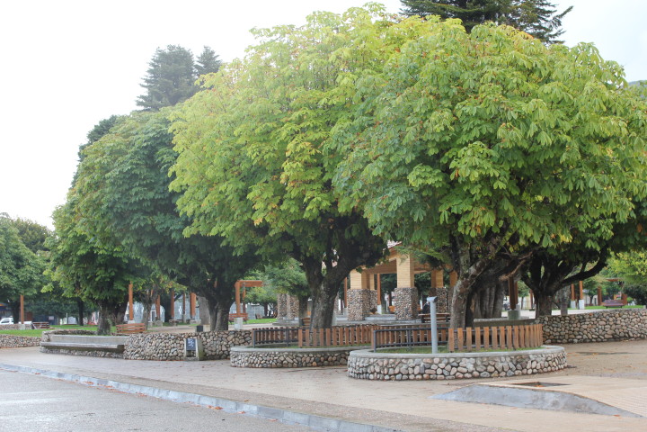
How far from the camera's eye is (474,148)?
15.0 metres

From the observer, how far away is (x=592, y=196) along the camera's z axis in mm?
15539

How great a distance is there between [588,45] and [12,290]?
5286 centimetres

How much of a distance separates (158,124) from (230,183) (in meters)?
7.57

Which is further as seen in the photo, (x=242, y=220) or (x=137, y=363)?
(x=137, y=363)

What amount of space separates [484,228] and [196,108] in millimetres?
12372

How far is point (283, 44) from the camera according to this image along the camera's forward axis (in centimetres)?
2152

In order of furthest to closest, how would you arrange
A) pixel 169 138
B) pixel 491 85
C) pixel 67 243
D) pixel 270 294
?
1. pixel 270 294
2. pixel 67 243
3. pixel 169 138
4. pixel 491 85

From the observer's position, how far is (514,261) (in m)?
20.5

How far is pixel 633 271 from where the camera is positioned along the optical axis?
48.8 meters

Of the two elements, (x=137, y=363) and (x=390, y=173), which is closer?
(x=390, y=173)

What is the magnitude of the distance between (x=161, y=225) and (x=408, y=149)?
42.3 ft

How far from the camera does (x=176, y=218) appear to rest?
26.5 m

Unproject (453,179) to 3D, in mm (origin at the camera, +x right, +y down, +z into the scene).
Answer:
(2977, -834, 16188)

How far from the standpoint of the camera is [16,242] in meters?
60.5

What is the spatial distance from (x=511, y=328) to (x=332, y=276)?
27.1 ft

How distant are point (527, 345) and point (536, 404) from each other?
7.21 metres

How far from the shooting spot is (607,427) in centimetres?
853

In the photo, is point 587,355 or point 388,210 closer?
point 388,210

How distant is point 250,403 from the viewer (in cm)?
1212

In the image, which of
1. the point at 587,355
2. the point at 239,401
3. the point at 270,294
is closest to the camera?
the point at 239,401

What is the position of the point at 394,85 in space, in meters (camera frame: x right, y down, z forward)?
(1.72, -3.14, 16.95)

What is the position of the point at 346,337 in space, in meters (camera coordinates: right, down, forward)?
(0.74, 3.90, 22.78)
